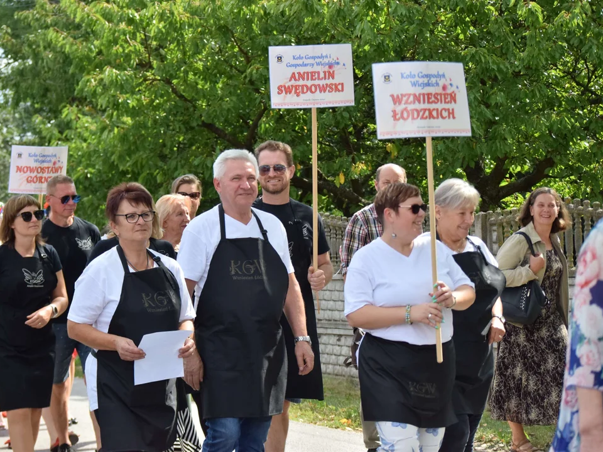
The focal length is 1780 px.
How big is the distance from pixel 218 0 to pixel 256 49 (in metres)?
1.12

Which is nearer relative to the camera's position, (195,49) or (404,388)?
(404,388)

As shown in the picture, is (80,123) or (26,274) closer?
(26,274)

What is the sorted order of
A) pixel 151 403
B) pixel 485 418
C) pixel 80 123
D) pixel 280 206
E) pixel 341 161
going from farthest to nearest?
pixel 80 123, pixel 341 161, pixel 485 418, pixel 280 206, pixel 151 403

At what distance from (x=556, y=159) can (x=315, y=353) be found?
14.2 meters

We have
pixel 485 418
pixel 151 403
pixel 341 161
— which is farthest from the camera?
pixel 341 161

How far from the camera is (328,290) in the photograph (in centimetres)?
2356

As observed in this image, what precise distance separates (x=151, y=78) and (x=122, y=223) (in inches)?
822

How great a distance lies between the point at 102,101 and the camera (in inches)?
1136

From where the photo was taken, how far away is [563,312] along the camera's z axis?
14082 mm

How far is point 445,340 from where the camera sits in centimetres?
934

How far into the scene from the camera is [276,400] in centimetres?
964

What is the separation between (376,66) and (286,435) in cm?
274

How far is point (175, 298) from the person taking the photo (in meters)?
9.17

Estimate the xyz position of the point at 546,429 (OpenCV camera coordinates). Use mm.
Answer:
(2131, 1770, 15513)

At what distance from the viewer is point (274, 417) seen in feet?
38.6

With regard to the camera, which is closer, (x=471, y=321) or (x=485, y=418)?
(x=471, y=321)

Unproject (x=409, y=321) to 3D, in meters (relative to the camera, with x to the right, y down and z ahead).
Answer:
(0.55, 0.48, 9.03)

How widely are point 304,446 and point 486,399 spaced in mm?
4461

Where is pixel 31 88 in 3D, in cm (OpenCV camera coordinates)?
(-637, -324, 4194)

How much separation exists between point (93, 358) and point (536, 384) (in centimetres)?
550

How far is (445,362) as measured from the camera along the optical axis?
30.4 ft

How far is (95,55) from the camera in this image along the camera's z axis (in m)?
32.2
